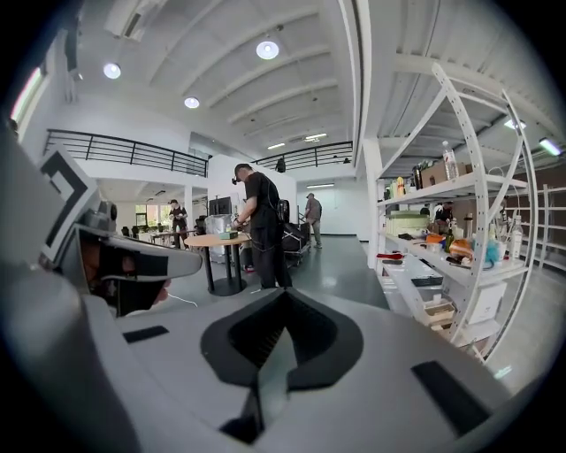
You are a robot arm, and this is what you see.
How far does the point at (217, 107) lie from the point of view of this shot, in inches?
162.2 in.
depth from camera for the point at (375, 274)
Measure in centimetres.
181.9 cm.
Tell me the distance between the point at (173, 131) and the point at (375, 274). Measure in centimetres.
715.4 cm.
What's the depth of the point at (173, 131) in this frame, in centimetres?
350.1 cm.
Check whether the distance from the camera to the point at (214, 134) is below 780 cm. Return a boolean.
True
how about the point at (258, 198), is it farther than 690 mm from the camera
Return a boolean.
True
